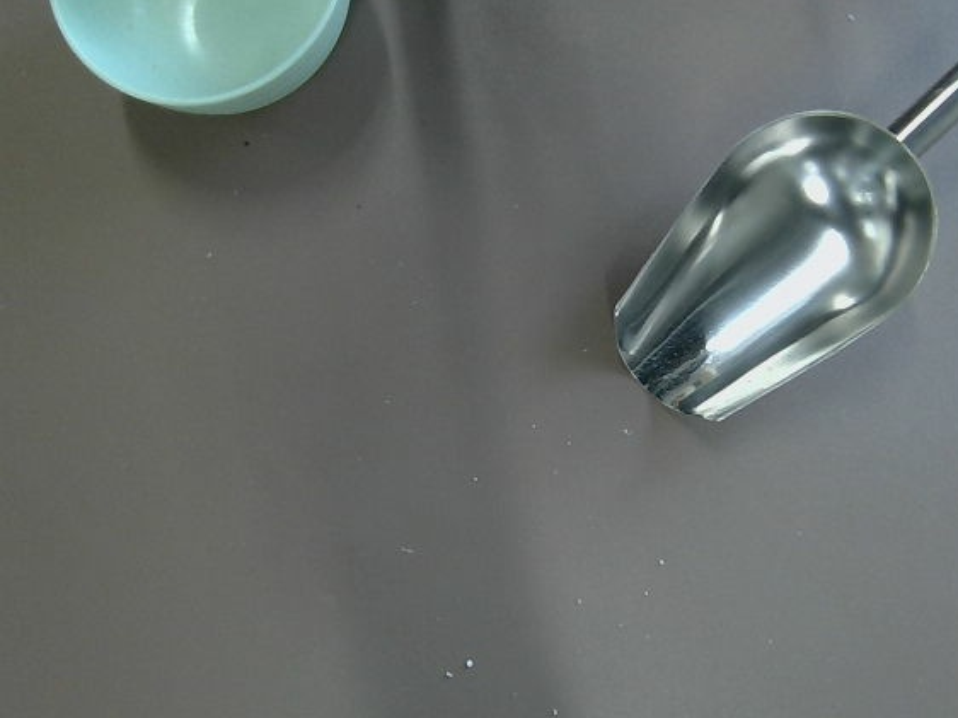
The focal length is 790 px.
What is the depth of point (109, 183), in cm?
39.4
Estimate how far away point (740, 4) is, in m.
0.378
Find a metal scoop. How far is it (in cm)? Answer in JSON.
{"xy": [805, 241], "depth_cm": 34.4}
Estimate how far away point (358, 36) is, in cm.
39.0
